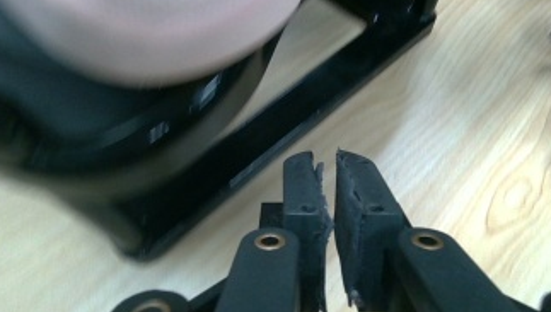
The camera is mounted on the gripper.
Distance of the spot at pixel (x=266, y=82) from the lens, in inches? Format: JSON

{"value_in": 10.0}

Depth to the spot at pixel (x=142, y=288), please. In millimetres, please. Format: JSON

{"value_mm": 192}

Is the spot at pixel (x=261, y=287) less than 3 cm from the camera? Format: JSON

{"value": false}

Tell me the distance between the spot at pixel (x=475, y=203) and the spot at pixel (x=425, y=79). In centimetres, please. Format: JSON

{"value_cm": 9.4}

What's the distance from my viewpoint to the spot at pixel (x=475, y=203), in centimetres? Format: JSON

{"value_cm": 20.9}

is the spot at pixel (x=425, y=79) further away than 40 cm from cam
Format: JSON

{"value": false}

